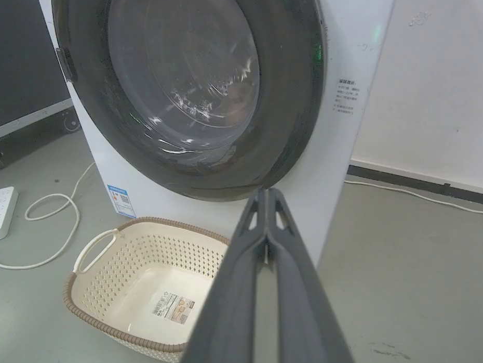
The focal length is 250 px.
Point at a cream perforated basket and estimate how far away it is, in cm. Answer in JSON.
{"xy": [135, 293], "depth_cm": 59.7}
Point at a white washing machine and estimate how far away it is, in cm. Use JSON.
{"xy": [221, 81], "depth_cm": 44.7}
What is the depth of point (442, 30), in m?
0.675
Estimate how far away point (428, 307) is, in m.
0.599
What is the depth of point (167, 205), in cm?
65.1
